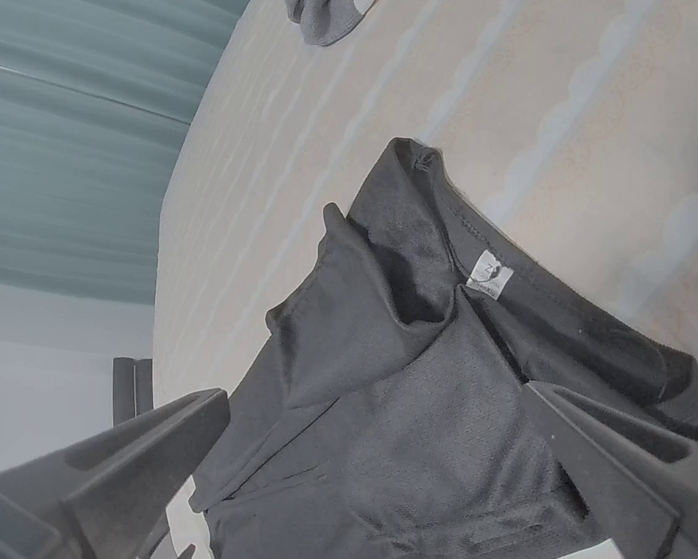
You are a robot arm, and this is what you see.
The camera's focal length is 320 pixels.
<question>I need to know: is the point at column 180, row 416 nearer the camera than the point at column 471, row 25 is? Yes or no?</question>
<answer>Yes</answer>
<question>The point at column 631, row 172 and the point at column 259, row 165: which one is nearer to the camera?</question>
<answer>The point at column 631, row 172 is nearer.</answer>
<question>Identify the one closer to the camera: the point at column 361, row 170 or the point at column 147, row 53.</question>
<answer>The closer one is the point at column 361, row 170.</answer>
